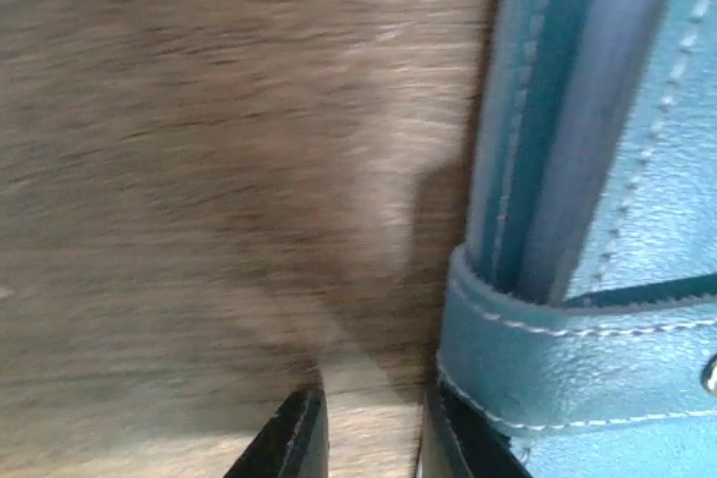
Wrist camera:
Hey, is the card holder located at (635, 327) within 0.8 in of your fingertips right now?

No.

